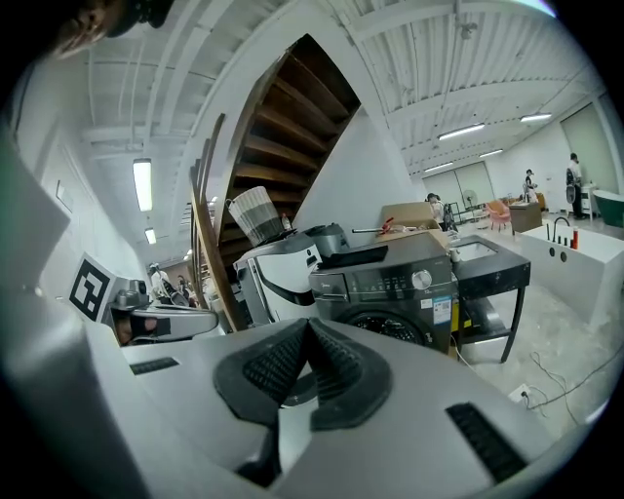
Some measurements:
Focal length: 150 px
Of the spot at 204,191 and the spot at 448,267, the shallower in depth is the spot at 448,267.
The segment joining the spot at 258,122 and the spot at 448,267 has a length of 61.8 inches.
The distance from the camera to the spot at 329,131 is 62.5 inches.
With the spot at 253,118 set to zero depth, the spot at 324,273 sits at -8.6 inches.
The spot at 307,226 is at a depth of 91.2 inches.
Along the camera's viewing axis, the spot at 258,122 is 39.0 inches out.
